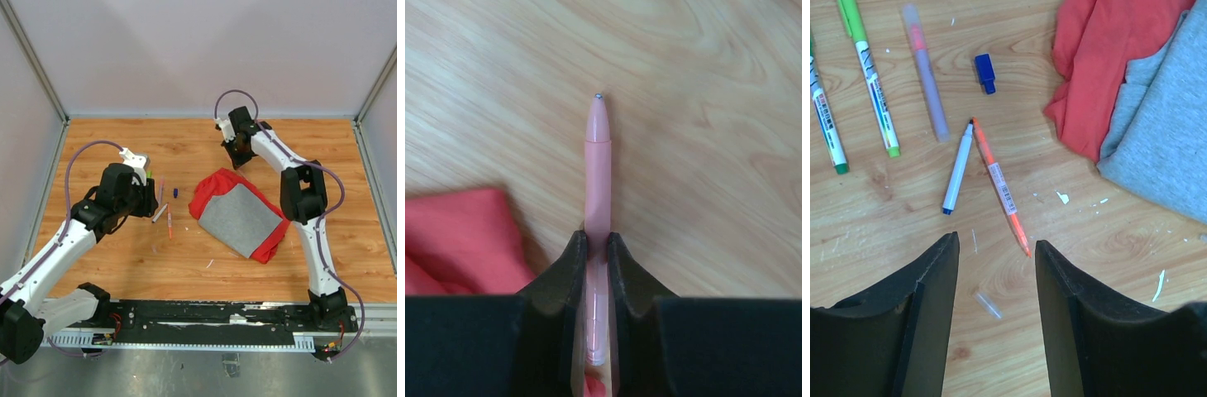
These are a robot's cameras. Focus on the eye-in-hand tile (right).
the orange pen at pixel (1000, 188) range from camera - 29.1 centimetres
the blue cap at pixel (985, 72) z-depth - 28.5 centimetres
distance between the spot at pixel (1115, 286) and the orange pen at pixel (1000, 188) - 15.2 centimetres
